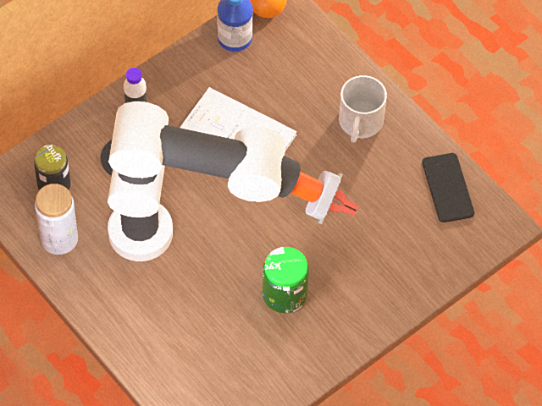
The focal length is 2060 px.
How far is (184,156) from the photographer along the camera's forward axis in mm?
3617

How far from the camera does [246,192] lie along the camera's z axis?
12.042 ft

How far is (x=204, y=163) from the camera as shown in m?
3.63

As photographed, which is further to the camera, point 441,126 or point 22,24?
point 441,126

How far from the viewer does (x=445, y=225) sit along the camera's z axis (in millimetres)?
3944

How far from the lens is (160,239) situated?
387.7 cm

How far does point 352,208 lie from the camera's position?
376.0cm

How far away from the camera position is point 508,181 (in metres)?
4.87

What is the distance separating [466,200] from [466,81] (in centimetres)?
108.7

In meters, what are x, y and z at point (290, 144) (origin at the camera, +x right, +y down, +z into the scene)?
(0.037, -0.115, 4.030)

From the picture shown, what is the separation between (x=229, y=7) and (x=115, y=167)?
0.57 m

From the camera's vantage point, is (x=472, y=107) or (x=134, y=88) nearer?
(x=134, y=88)

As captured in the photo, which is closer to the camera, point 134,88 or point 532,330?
point 134,88

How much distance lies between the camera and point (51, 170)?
152.38 inches

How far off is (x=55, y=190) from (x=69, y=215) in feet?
0.17

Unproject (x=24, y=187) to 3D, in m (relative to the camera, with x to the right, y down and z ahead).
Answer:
(-0.473, -0.030, 3.970)

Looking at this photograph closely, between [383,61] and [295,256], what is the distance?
53.41 inches

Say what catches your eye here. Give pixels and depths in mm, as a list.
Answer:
- jar (56, 219): 3780 mm
- phone (448, 187): 3978 mm
